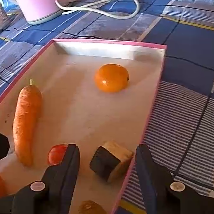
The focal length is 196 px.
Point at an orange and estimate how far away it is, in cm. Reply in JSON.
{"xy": [112, 77], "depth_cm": 21.8}
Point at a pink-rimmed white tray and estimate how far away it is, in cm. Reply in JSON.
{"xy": [108, 49], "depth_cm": 27.6}
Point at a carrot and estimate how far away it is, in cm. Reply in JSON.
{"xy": [26, 120], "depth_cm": 20.3}
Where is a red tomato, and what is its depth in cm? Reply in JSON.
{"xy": [57, 153], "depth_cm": 16.7}
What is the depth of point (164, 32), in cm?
30.7
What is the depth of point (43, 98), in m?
0.254
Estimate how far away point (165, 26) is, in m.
0.319
